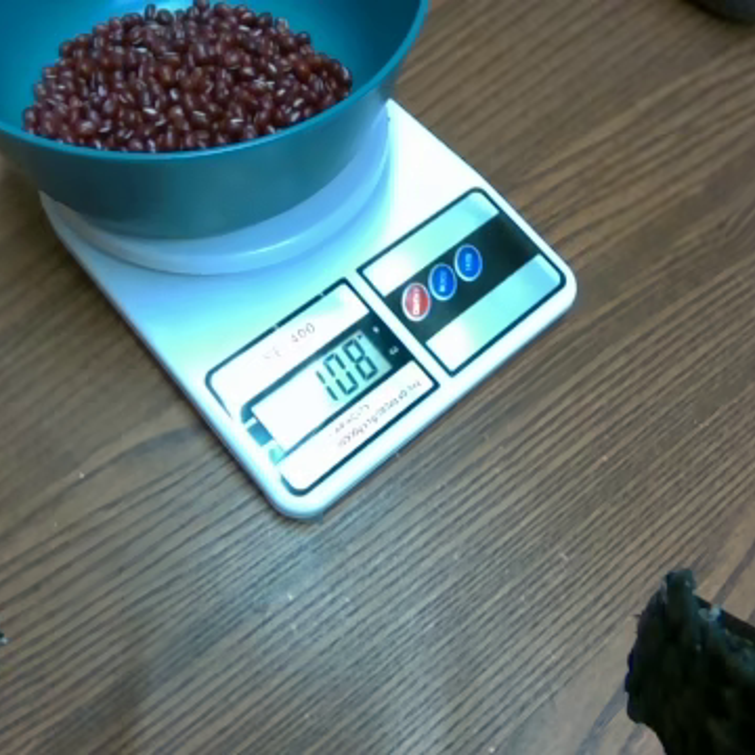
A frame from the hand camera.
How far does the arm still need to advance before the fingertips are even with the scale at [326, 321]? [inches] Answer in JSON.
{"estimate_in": 6.6}
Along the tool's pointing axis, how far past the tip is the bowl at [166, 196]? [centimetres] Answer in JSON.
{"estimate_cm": 13.2}
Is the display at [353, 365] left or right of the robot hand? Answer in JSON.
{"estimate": "right"}
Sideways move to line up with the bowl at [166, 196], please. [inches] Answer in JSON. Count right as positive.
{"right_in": -1.8}
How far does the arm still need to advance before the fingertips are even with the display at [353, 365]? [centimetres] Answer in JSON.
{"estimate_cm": 15.6}
